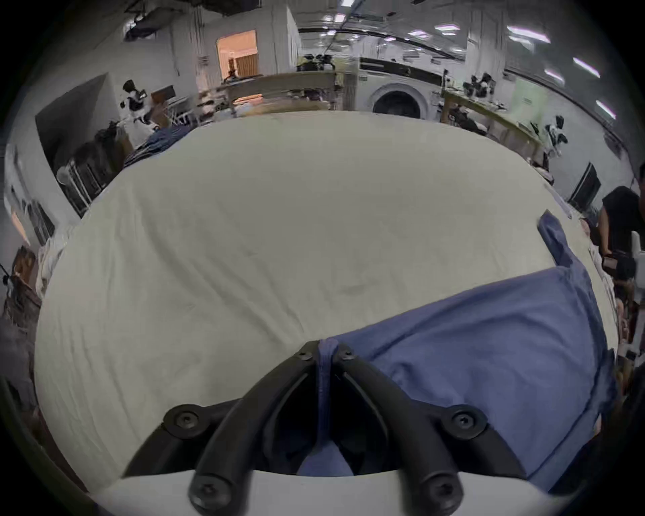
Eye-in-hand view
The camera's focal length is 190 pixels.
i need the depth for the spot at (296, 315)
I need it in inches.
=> ~6 in
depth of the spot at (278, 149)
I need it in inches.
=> ~13 in
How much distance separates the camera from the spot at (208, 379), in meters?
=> ~0.11 m
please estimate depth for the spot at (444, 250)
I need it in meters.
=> ~0.18 m
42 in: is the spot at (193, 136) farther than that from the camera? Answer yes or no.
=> no
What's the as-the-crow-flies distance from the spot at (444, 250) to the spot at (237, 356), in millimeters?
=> ~220 mm
